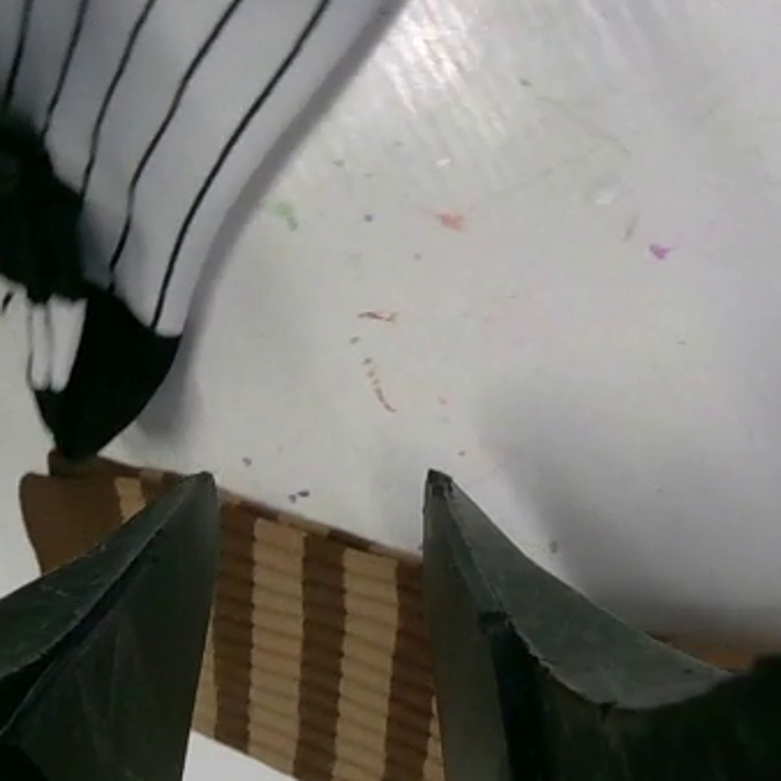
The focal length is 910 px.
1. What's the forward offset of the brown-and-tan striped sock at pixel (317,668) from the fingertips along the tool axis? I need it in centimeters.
1.0
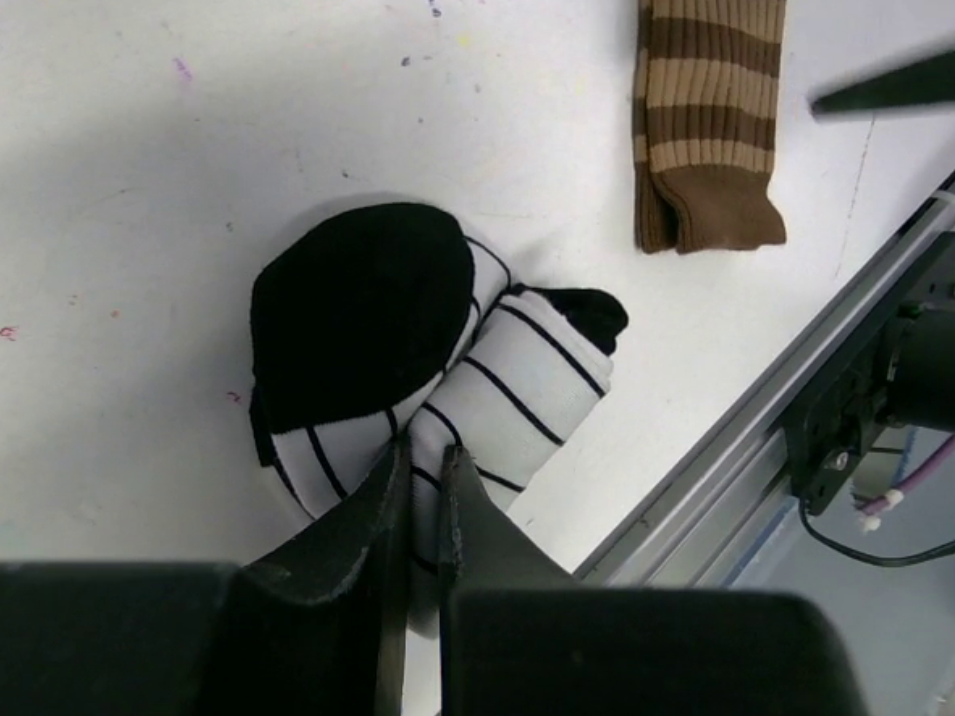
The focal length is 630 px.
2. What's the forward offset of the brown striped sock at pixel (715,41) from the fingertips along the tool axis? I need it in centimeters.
13.1
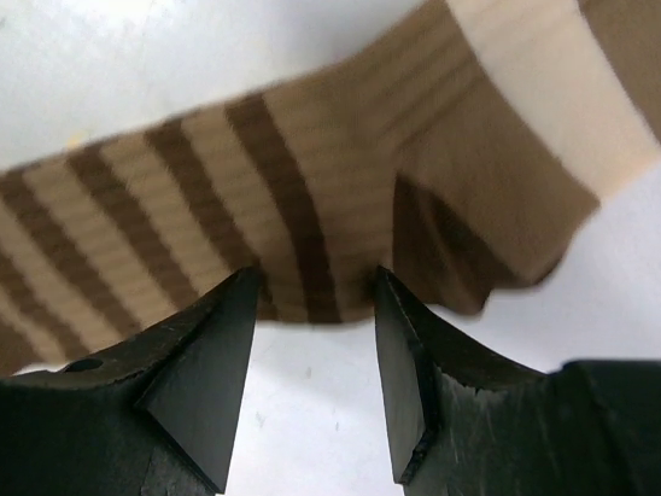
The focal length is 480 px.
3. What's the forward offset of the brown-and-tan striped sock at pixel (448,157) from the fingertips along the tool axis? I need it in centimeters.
1.2
